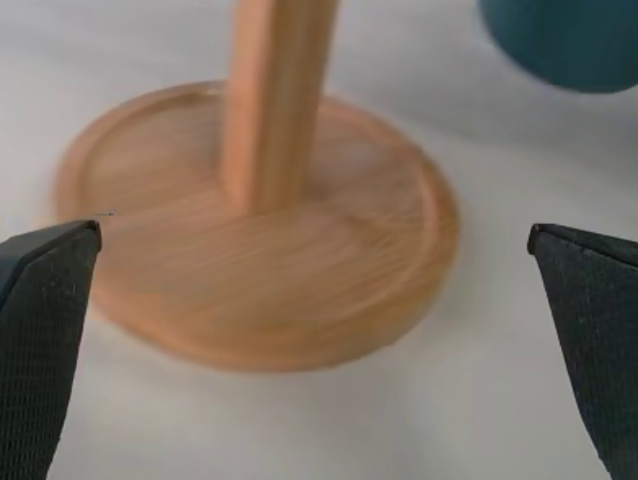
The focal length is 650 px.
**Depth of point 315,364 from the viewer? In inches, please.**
6.9in

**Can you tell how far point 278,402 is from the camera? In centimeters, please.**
16.7cm

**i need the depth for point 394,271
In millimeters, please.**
192mm

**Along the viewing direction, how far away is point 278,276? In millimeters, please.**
184mm

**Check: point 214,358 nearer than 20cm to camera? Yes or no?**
Yes

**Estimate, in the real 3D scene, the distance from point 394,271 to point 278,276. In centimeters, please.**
3.4cm

